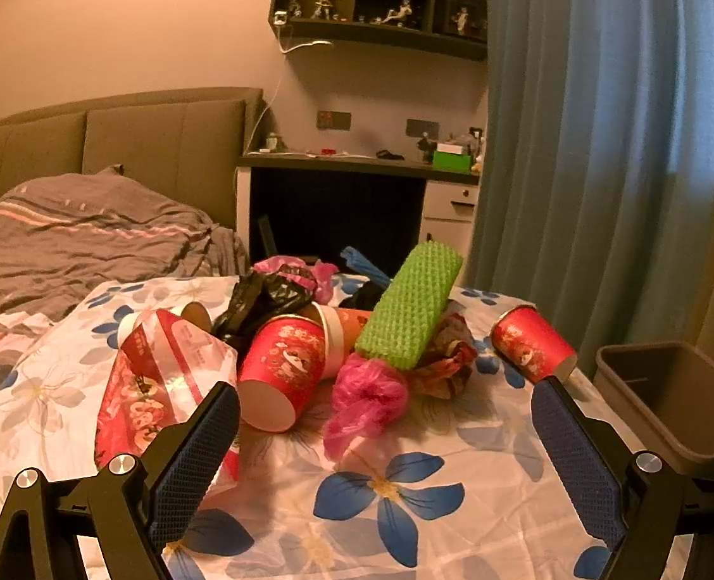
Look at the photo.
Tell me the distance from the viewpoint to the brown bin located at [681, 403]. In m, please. around 0.428 m
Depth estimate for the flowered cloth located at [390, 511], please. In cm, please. around 22.2 cm
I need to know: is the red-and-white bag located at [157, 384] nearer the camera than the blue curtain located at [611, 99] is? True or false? true
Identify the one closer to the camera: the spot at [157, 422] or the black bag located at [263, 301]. the spot at [157, 422]
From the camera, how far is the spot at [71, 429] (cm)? around 24.6 cm
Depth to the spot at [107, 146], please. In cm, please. around 148.4 cm
